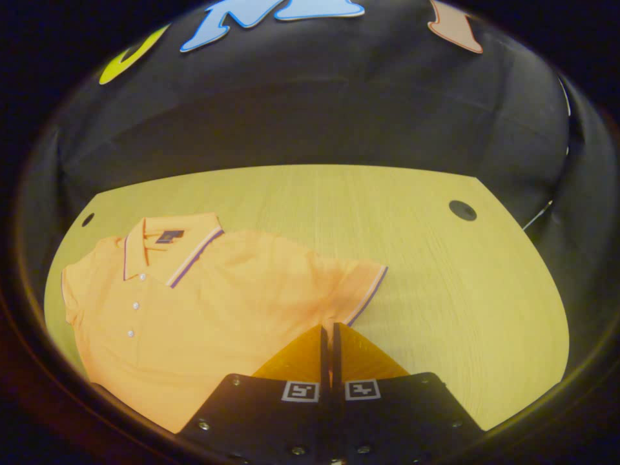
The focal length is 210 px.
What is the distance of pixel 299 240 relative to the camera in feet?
0.798

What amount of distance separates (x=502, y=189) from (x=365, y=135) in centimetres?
40.6

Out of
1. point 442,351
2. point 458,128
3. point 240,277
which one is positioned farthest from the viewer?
point 458,128

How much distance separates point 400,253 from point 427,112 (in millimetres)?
318

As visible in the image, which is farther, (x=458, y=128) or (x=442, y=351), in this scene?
(x=458, y=128)

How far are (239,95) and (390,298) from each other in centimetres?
42.7

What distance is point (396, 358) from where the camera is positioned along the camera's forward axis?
5.08 inches

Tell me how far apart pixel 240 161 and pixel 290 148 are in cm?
11.2

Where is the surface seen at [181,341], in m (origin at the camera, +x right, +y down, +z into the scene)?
(-0.124, 0.112, 0.139)

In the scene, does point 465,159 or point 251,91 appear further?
point 465,159

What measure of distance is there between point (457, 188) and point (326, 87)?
0.330 metres

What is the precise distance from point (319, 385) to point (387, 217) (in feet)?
0.817

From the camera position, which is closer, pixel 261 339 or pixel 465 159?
pixel 261 339

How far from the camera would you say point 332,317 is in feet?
0.526

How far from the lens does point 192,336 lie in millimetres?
146

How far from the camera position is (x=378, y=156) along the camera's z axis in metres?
0.376

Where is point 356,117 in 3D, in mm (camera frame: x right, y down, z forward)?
(80, -238, 317)

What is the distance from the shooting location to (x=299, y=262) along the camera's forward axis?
212 millimetres

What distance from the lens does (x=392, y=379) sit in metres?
0.060

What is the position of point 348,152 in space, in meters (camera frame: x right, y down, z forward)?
(0.073, -0.180, 0.377)

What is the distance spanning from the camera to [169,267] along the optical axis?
0.648ft

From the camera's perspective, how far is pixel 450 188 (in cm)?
32.6

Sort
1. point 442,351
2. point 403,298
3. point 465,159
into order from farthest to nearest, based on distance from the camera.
1. point 465,159
2. point 403,298
3. point 442,351
